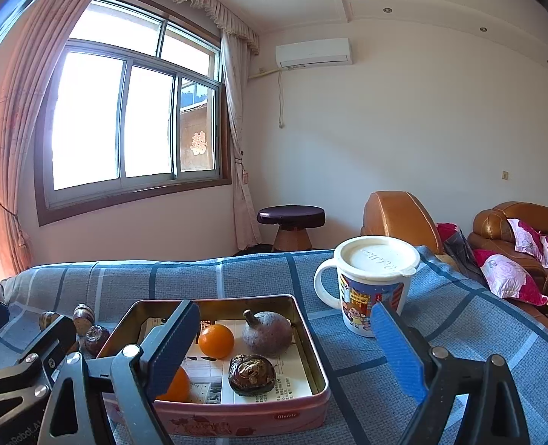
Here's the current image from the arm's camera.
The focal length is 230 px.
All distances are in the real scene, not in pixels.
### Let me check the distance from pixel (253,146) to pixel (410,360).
2.61 m

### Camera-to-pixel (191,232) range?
1.83 m

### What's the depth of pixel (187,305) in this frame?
0.10 m

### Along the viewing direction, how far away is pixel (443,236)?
1.32 m

